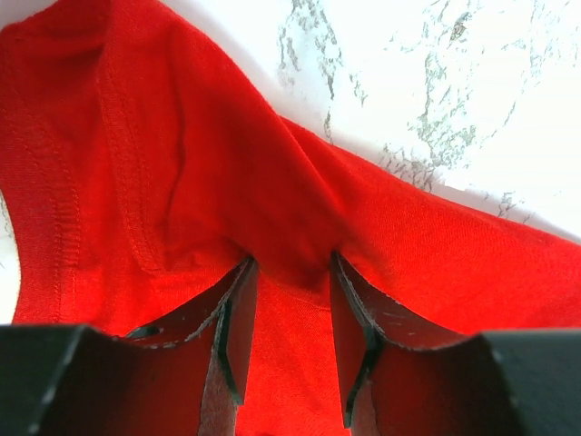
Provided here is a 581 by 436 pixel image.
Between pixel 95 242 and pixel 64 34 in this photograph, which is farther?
pixel 95 242

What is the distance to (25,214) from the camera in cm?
13.2

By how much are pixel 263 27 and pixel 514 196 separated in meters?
0.128

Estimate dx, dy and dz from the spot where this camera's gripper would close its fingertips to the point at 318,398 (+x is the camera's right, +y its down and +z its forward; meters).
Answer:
(0.014, 0.077, 0.040)

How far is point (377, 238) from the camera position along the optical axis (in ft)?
0.462

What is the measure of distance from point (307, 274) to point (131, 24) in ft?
0.349

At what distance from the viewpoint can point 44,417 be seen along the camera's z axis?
29 millimetres

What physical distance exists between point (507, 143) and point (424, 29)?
6.0cm

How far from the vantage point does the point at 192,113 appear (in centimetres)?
12.0

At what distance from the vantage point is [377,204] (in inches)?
5.35

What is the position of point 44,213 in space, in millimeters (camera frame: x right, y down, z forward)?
(-93, -2, 131)

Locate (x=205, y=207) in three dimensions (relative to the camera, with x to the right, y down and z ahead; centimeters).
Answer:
(-3.4, -0.5, 13.5)

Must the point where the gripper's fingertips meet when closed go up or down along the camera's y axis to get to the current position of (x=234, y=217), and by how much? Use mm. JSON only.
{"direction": "up", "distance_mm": 19}

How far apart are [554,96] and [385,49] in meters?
0.074

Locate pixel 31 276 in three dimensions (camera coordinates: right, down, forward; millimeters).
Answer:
(-109, 24, 145)

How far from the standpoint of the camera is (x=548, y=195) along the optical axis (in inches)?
6.32

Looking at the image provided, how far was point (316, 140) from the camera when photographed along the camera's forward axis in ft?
0.421

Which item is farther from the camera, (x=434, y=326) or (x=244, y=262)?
(x=244, y=262)

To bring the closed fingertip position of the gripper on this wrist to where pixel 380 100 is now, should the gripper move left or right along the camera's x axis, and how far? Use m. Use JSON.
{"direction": "right", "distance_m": 0.034}

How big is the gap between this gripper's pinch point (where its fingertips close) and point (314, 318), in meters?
0.033

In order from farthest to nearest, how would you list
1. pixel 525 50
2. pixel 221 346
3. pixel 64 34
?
pixel 525 50 → pixel 64 34 → pixel 221 346

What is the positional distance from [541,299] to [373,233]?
0.103m

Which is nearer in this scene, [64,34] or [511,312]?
[64,34]

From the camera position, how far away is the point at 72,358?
3.2 cm

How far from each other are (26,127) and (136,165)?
0.118 feet

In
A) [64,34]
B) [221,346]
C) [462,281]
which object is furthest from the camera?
[462,281]

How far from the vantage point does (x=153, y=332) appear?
0.071 metres
